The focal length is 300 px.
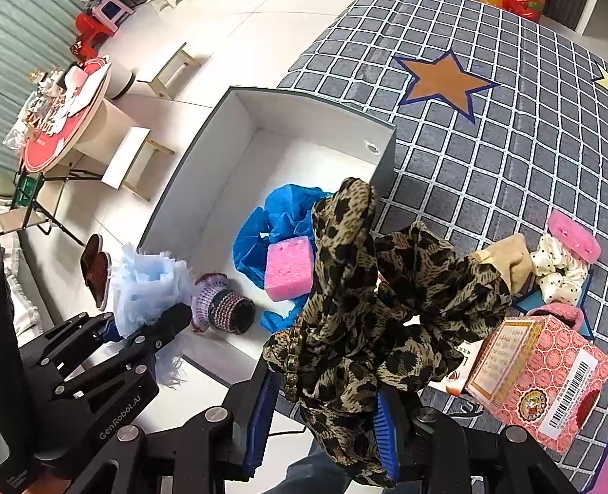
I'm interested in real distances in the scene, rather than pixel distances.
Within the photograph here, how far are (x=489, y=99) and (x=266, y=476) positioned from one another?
1.19 meters

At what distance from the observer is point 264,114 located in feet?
1.17

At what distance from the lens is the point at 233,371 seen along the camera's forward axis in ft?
0.90

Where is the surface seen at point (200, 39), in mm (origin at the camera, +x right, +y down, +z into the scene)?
(-642, -1286, 1445)

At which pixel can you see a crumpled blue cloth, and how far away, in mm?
[280, 220], 311 mm

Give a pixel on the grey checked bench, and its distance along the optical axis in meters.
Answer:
(539, 142), 0.294 meters

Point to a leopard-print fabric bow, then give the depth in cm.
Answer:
(383, 298), 10.5 cm

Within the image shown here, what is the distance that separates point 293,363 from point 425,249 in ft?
0.20

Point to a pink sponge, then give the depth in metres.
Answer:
[289,267], 0.276 metres

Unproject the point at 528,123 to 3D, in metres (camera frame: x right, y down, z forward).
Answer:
(0.300, -0.182, 0.302)

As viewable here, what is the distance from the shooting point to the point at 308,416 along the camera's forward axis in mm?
105

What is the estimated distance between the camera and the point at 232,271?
0.37 meters

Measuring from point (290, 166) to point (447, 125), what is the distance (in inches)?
8.35

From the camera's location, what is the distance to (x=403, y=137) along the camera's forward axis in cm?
35.1

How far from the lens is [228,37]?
4.465 ft

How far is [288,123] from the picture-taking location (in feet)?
1.18

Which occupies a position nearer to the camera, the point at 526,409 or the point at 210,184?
the point at 526,409

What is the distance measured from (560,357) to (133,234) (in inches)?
55.23

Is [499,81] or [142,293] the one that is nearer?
[142,293]

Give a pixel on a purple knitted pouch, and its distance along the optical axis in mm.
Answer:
(227,311), 304 mm

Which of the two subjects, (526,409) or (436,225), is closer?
(526,409)

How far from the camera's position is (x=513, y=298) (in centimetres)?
26.8
